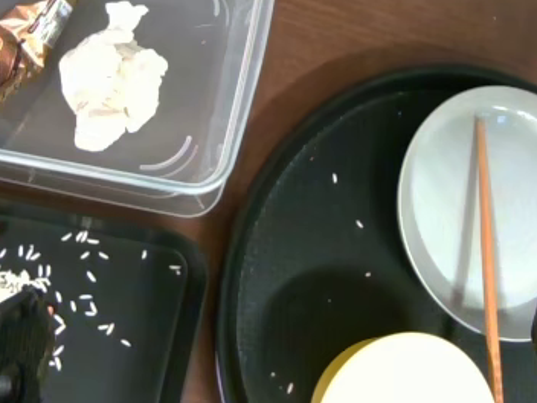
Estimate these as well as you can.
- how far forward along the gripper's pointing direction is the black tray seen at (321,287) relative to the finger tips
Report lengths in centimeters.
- Looks like 18.9 cm.
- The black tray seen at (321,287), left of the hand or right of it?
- Pretty sure it's right.
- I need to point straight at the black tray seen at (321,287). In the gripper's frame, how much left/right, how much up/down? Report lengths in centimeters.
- Shift 1.7 cm to the right and 16.9 cm down.
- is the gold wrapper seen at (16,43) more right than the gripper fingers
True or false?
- false
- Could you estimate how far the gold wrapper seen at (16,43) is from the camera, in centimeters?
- Depth: 29.4 cm.
